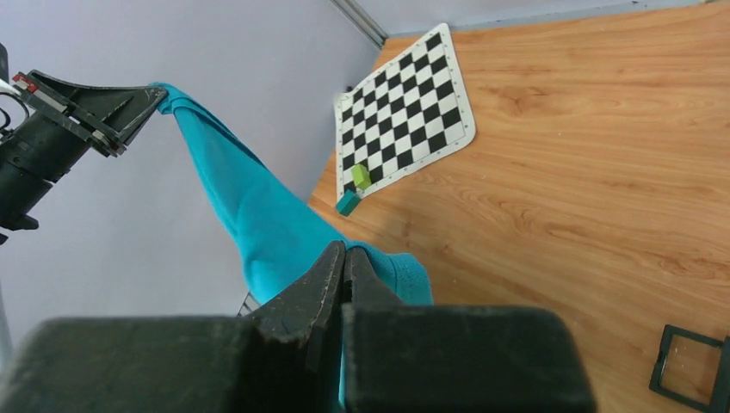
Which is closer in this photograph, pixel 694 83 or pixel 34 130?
pixel 34 130

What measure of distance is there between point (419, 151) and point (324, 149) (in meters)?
0.330

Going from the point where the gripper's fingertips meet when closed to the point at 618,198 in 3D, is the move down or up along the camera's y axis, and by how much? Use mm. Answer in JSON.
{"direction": "up", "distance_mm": 26}

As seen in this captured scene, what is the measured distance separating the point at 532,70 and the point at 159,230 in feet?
2.540

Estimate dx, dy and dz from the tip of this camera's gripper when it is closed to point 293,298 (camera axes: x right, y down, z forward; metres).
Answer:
(-0.010, 0.004, -0.061)

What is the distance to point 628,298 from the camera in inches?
16.49

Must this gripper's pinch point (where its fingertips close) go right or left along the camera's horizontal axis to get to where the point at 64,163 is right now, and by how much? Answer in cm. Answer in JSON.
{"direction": "left", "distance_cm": 30.6}

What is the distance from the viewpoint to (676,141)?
442 millimetres

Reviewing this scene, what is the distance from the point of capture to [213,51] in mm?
743

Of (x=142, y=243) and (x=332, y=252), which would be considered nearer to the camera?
(x=332, y=252)

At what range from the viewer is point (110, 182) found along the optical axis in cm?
68.8

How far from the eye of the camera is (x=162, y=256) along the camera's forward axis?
0.782 metres

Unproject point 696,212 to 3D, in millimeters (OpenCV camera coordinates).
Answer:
(372, 9, 405)

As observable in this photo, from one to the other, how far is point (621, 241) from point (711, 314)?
0.349 ft

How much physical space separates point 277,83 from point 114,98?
46.8cm

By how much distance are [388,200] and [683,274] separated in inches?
17.87

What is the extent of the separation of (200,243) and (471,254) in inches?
23.25

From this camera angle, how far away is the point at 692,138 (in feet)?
1.417

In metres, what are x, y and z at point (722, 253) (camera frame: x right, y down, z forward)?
(0.375, 0.051, 0.380)

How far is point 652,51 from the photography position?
0.496m

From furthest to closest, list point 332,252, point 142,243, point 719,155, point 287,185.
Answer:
point 287,185 > point 142,243 > point 719,155 > point 332,252

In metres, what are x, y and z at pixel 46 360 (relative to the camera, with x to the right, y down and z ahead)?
(-0.027, 0.013, 0.031)

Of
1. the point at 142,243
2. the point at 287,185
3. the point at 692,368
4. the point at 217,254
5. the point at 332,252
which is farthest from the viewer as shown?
the point at 287,185

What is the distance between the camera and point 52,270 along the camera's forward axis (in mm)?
666

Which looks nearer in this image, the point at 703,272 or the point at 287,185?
the point at 703,272

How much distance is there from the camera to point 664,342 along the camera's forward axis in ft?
1.251

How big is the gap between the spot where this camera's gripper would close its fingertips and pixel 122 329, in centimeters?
11.7
